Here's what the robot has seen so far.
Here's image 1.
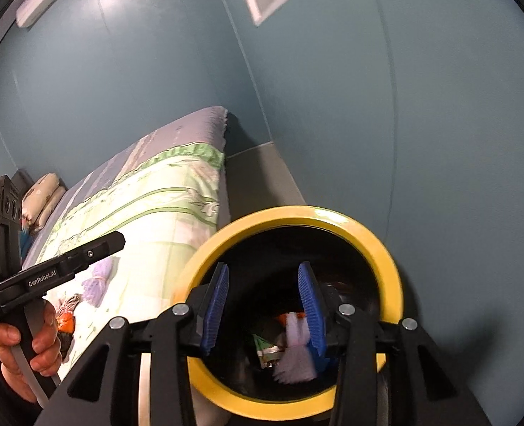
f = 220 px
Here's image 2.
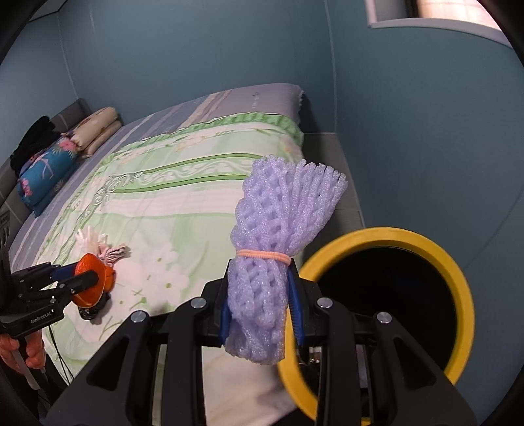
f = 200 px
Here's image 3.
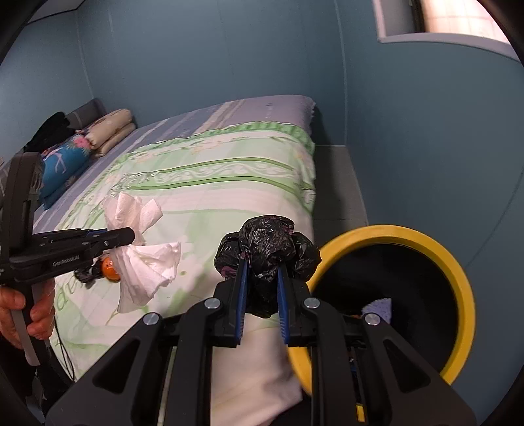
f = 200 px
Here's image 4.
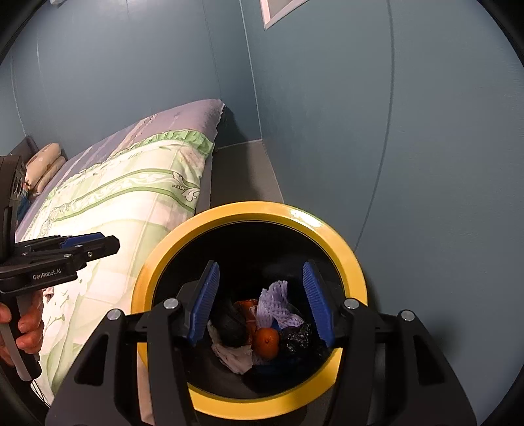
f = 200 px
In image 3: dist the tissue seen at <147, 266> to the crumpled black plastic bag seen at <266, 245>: 12.1 cm
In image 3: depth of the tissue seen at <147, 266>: 16.0 cm
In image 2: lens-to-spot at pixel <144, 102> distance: 145.3 cm
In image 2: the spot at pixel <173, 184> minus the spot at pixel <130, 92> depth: -90.0 cm
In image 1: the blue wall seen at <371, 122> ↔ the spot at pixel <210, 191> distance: 43.8 cm
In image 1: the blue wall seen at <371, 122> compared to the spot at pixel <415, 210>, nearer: The spot at pixel <415, 210>
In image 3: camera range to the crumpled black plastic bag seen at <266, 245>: 11.7 cm
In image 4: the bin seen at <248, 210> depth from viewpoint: 28.4 cm
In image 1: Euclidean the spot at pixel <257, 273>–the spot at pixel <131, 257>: 25.0 cm
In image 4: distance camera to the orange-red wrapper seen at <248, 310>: 35.6 cm
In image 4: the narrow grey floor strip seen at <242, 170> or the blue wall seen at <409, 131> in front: The blue wall
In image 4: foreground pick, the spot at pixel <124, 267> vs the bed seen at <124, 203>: The spot at pixel <124, 267>
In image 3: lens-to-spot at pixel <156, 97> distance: 150.8 cm
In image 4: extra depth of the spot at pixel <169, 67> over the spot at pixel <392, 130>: 94.9 cm
